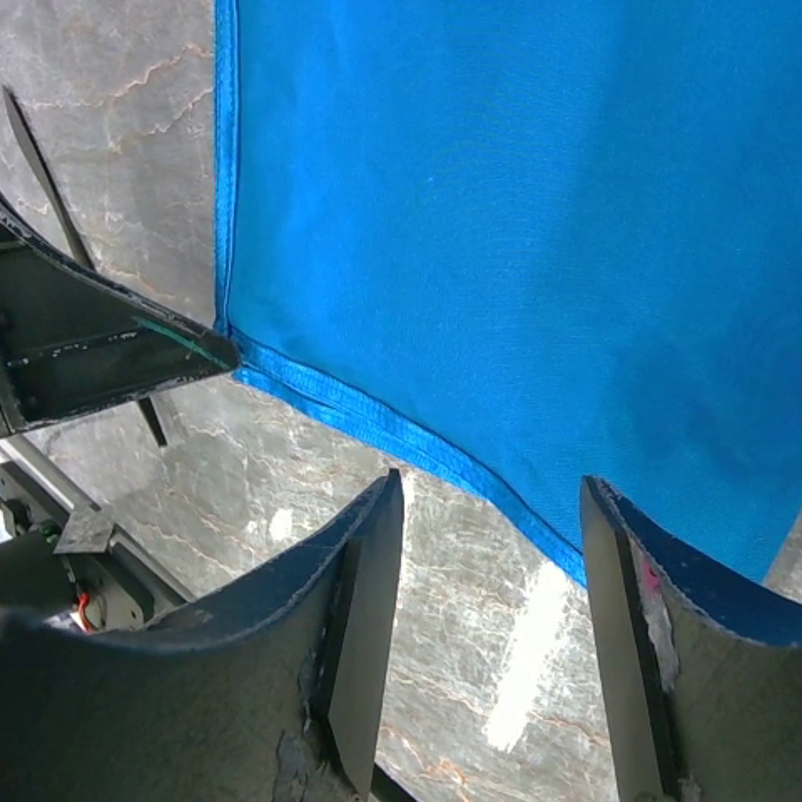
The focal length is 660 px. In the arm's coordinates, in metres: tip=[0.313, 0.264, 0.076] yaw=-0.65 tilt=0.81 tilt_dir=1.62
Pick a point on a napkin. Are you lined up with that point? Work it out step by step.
Napkin: pixel (604, 218)
Going straight down, the gripper lands at: (607, 424)
Error right in the image ≈ -0.003 m
Error up in the image ≈ 0.060 m
Image right, in the arm's axes = (cos(yaw), sin(yaw)) = (cos(-0.65), sin(-0.65)) = (0.796, -0.605)
Image up, in the arm's axes = (-sin(yaw), cos(yaw)) = (0.605, 0.796)
Move = error right × image right + error up × image up = -0.003 × (0.796, -0.605) + 0.060 × (0.605, 0.796) = (0.034, 0.050) m
Target = tip + move = (0.313, 0.264) + (0.034, 0.050) = (0.347, 0.314) m
Distance to move = √(0.034² + 0.050²) = 0.060 m
Lined up (within 0.02 m)? 0.060 ≥ 0.02, so no
